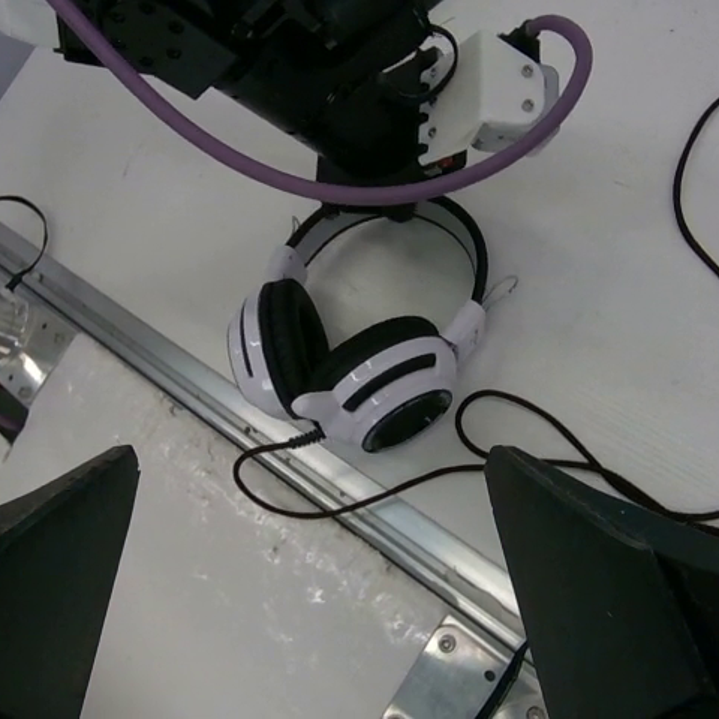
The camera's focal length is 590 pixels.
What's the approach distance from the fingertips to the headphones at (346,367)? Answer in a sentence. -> The forward distance from the fingertips along the approach axis to the headphones at (346,367) is 153 mm.
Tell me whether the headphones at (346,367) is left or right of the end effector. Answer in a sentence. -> Compared with the jaws, the headphones at (346,367) are off to the right.
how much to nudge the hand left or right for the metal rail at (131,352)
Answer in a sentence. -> Centering the tool tip on the metal rail at (131,352) calls for a sideways translation of 165 mm to the left.
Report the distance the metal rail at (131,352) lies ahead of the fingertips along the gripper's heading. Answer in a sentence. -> Ignoring sideways offset, the metal rail at (131,352) is ahead of the fingertips along the gripper's axis by 284 mm.
